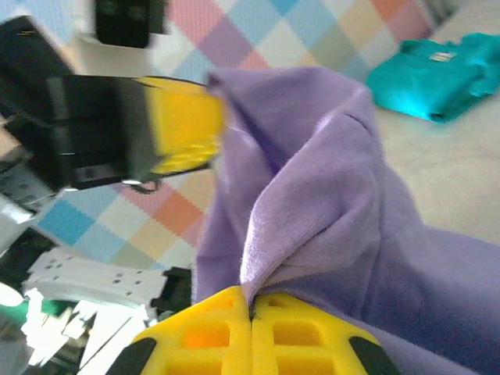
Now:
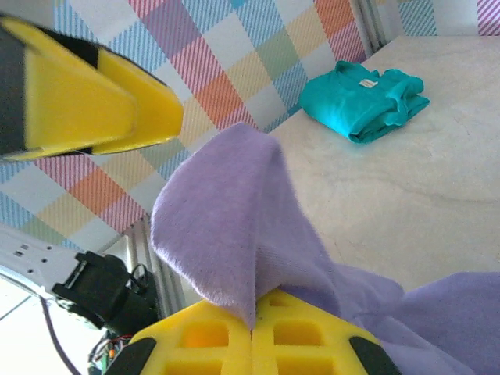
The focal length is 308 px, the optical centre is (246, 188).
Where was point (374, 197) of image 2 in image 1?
[473, 178]
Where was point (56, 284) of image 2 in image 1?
[152, 300]
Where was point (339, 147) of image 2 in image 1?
[419, 130]
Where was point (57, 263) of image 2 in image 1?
[149, 282]
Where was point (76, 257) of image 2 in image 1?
[163, 274]
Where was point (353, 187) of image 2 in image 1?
[444, 171]
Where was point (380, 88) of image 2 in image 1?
[458, 58]
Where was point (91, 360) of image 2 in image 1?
out of view
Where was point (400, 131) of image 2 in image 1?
[493, 99]
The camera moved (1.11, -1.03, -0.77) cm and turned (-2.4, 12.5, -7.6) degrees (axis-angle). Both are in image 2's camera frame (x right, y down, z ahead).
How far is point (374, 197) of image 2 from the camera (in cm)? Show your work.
Same point in image 1: (473, 178)
Lens distortion: small
Without the rotation = (473, 178) rotated by (2.4, -12.5, 7.6) degrees = (383, 189)
Disparity in x = 383 − 374 = 9 px, too small to triangulate
Estimated depth ≈ 42.9 cm
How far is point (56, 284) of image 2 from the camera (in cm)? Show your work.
Same point in image 1: (152, 300)
Lens distortion: small
Without the rotation = (152, 300) rotated by (2.4, -12.5, 7.6) degrees = (59, 277)
Disparity in y = 277 − 284 = -7 px, too small to triangulate
Estimated depth ≈ 38.3 cm
